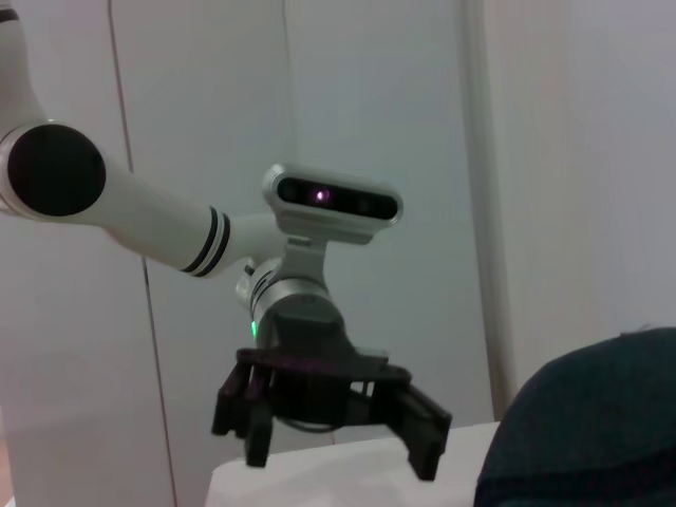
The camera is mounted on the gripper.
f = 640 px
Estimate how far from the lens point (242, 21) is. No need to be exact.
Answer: 1.4m
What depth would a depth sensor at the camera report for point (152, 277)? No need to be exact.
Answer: 1.4m
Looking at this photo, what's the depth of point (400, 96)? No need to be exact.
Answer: 1.4m
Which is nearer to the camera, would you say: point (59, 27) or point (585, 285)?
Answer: Point (585, 285)
